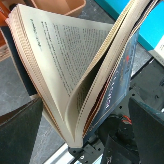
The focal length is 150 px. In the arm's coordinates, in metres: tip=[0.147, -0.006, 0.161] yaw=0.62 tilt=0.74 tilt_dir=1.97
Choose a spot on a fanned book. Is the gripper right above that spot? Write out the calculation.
Fanned book: pixel (77, 74)
Where the gripper would land: (85, 100)
Gap right in the image: about -0.002 m
Gap up in the image: about 0.022 m
Image right, in the arm's axes = (cos(yaw), sin(yaw)) = (cos(0.62), sin(0.62)) = (0.814, 0.581)
Image up, in the arm's axes = (-sin(yaw), cos(yaw)) = (-0.581, 0.814)
Move = gap right * image right + gap up * image up = -0.002 * (0.814, 0.581) + 0.022 * (-0.581, 0.814) = (-0.014, 0.017) m
New position = tip + move = (0.147, -0.006) + (-0.014, 0.017) = (0.133, 0.011) m
Distance to move = sqrt((-0.014)^2 + 0.017^2) = 0.022 m
Lined up (within 0.02 m)? 0.022 >= 0.02, so no
